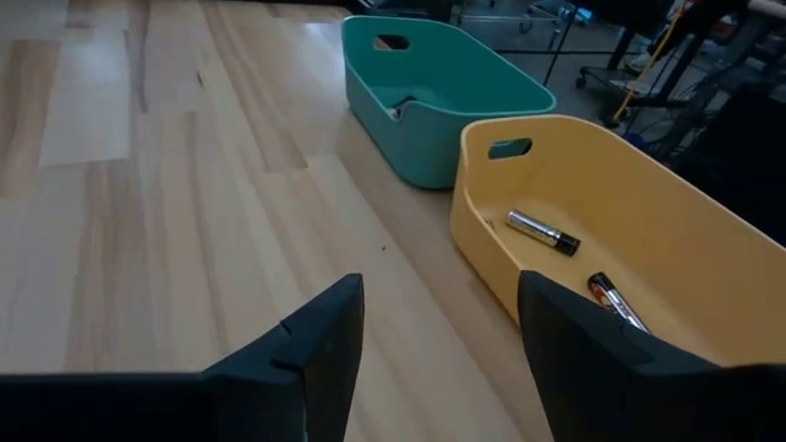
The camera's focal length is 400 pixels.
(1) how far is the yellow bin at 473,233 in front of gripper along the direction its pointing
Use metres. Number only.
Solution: 0.076
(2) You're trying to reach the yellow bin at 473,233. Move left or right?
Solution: right
